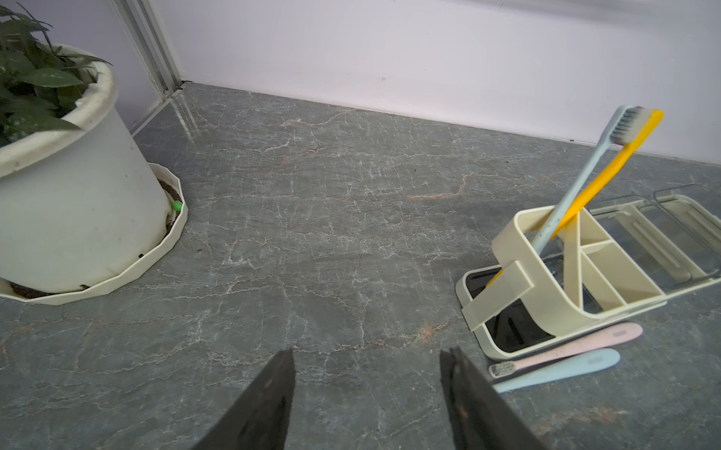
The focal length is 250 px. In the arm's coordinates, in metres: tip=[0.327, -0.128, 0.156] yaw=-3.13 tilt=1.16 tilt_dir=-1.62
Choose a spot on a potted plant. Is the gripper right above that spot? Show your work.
Potted plant: pixel (88, 214)
Where the gripper would land: (340, 408)
Gap right in the picture ≈ -0.205 m
Gap up in the picture ≈ 0.107 m
Picture right, in the arm's axes = (cos(yaw), sin(yaw)) = (cos(-3.13), sin(-3.13)) = (-1.000, -0.012)
Picture up, in the arm's axes = (-sin(yaw), cos(yaw)) = (0.012, -1.000)
Move = gap right × picture right + gap up × picture up = -0.205 × (-1.000, -0.012) + 0.107 × (0.012, -1.000) = (0.206, -0.105) m
Goal = tip + move = (0.327, -0.128) + (0.206, -0.105) = (0.533, -0.233) m
Distance to move = √(0.206² + (-0.105)²) = 0.231 m
Lined up (within 0.02 m)? 0.231 ≥ 0.02, so no
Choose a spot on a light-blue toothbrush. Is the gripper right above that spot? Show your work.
Light-blue toothbrush: pixel (592, 361)
Where the gripper would land: (340, 408)
Gap right in the picture ≈ 0.236 m
Gap up in the picture ≈ 0.034 m
Picture right, in the arm's axes = (cos(yaw), sin(yaw)) = (cos(-3.13), sin(-3.13)) = (-1.000, -0.012)
Picture up, in the arm's axes = (-sin(yaw), cos(yaw)) = (0.012, -1.000)
Move = gap right × picture right + gap up × picture up = 0.236 × (-1.000, -0.012) + 0.034 × (0.012, -1.000) = (-0.236, -0.037) m
Goal = tip + move = (0.327, -0.128) + (-0.236, -0.037) = (0.091, -0.165) m
Distance to move = √((-0.236)² + (-0.037)²) = 0.239 m
Lined up (within 0.02 m)? 0.239 ≥ 0.02, so no
